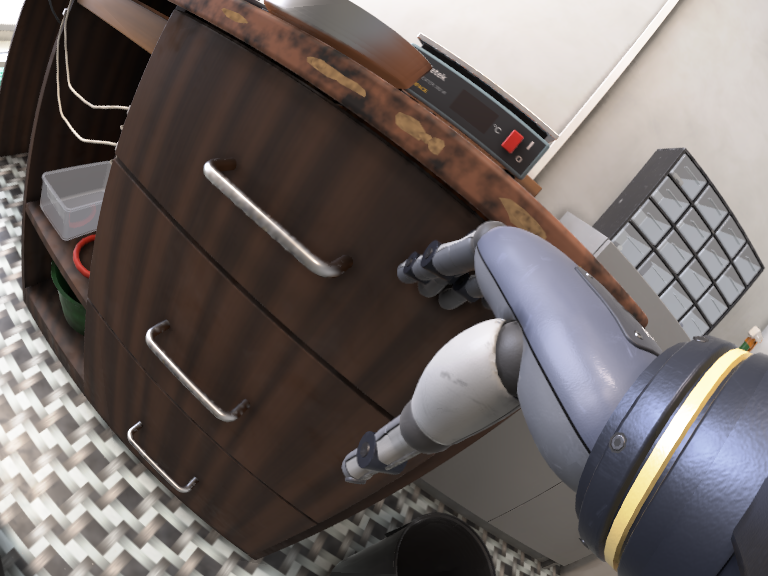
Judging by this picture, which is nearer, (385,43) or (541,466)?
(385,43)

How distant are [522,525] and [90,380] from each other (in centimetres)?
110.1

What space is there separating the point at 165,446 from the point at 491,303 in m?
0.54

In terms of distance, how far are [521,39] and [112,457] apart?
1.41 metres

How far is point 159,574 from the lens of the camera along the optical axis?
0.41 m

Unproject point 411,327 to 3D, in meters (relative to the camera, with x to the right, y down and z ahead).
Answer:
(0.019, 0.028, 0.254)

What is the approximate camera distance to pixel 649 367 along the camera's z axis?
0.06m

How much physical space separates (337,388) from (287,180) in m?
0.17

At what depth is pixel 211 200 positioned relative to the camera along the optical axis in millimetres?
270

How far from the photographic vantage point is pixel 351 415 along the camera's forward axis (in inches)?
11.72

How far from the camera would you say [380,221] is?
23.5 centimetres

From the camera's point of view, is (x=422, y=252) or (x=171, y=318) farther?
(x=171, y=318)

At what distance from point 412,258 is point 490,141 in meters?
0.24

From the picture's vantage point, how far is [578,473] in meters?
0.07

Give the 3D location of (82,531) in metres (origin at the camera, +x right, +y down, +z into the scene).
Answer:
(-0.517, 0.418, 0.368)

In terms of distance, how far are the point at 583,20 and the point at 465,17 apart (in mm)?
352

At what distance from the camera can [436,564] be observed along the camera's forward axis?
2.015 feet

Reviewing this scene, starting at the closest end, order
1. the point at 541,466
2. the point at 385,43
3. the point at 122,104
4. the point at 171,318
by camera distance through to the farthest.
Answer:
the point at 385,43 < the point at 171,318 < the point at 122,104 < the point at 541,466

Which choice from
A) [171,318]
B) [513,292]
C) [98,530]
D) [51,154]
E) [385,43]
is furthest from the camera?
[51,154]

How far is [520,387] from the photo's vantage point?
8.6 centimetres

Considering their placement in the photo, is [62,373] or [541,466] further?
[541,466]

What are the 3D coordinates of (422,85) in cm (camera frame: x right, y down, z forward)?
(4.4, -23.0, 36.8)

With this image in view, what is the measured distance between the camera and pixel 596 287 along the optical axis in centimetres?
9.3
